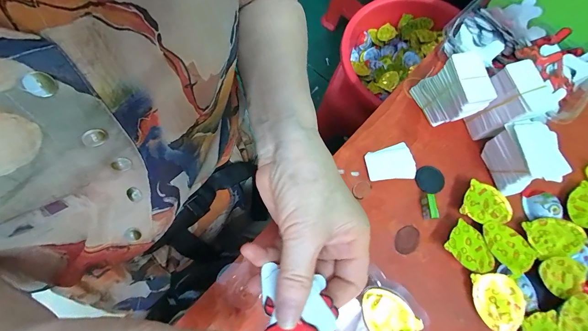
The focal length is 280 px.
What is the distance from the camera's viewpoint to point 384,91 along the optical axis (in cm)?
63.4

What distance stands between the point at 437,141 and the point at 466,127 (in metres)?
0.041

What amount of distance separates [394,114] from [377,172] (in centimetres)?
7.7

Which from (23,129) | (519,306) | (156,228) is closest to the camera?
(23,129)

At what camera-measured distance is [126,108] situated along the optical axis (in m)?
0.174

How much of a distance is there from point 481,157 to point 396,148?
0.324 feet

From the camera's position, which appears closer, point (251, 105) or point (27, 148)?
point (27, 148)

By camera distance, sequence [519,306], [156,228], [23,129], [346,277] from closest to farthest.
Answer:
[23,129] → [346,277] → [156,228] → [519,306]

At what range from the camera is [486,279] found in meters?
0.262

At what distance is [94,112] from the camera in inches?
6.28

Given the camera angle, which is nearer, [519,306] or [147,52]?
[147,52]

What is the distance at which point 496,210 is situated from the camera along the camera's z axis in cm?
28.7

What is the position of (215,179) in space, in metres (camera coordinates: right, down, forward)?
(-0.091, 0.016, 0.322)

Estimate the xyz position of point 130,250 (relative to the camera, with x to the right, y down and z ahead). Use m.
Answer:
(-0.136, 0.070, 0.232)

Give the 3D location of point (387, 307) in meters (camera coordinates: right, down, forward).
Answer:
(0.085, 0.129, 0.252)

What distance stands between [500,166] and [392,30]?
0.502 metres

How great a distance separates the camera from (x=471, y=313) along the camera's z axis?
0.268 m

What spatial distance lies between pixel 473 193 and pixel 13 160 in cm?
36.8

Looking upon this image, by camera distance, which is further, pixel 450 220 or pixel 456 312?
pixel 450 220

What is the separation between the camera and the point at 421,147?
32.3cm

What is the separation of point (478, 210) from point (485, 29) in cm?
22.0

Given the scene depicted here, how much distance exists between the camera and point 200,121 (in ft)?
0.653

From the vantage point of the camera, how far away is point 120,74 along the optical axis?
16.1 cm
